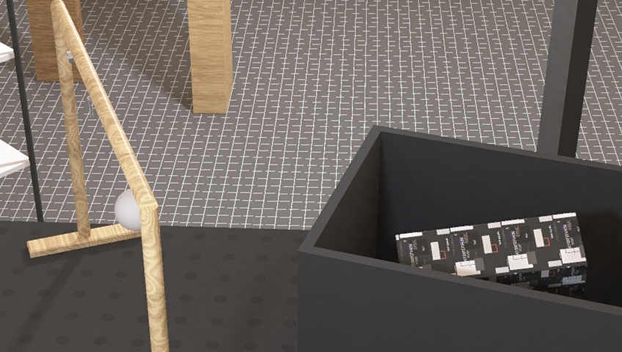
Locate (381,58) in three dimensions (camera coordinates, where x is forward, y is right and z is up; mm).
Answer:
(4302, 258, 434)

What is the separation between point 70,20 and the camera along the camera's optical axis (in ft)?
4.683

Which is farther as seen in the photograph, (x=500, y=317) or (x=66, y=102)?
(x=66, y=102)

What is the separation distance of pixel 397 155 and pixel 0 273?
22.56 inches

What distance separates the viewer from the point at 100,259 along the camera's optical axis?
64.56 inches

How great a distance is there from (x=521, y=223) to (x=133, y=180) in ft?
1.569

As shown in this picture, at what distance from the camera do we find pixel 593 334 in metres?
1.203

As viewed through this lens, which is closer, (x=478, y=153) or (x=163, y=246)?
(x=478, y=153)

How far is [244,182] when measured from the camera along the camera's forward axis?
356.2 cm

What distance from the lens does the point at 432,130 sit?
3.843 metres

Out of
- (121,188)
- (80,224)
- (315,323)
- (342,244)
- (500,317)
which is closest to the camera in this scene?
(500,317)

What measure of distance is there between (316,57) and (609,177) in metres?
2.929

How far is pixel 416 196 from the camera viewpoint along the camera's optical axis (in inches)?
60.41

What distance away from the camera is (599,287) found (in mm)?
1513

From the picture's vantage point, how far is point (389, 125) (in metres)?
3.867

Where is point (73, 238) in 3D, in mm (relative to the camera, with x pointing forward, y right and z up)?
(1662, -338, -89)

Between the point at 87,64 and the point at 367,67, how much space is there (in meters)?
2.968
